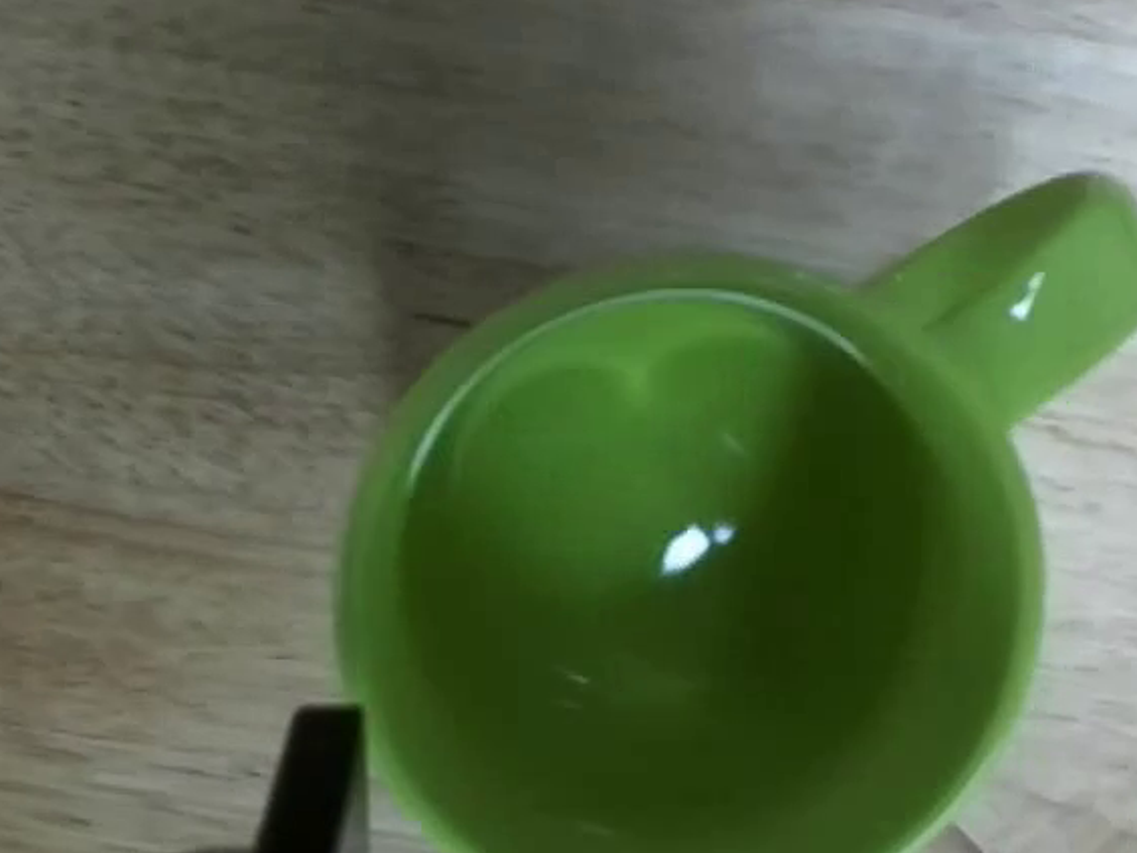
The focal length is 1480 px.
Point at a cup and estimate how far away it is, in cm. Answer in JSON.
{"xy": [688, 599], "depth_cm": 25.1}
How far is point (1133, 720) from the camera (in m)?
0.276
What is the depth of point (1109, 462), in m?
0.266
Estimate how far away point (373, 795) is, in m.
0.289
